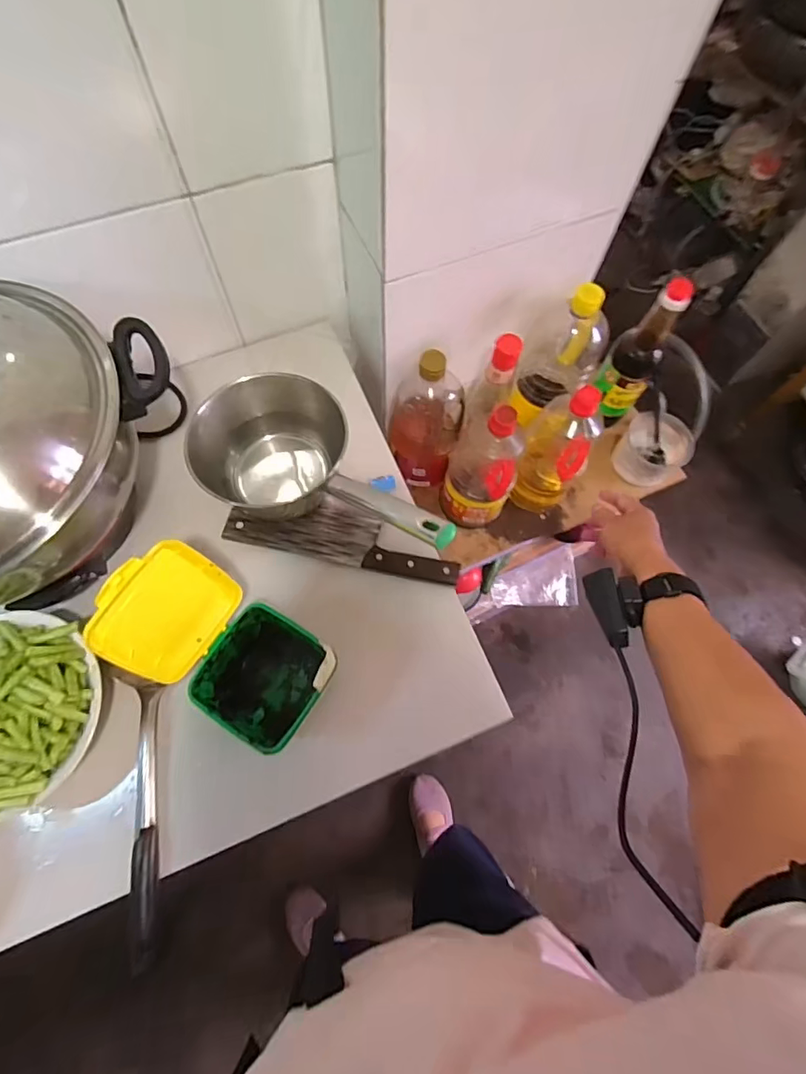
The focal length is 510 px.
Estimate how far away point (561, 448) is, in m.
0.68
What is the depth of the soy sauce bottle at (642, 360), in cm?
76.5
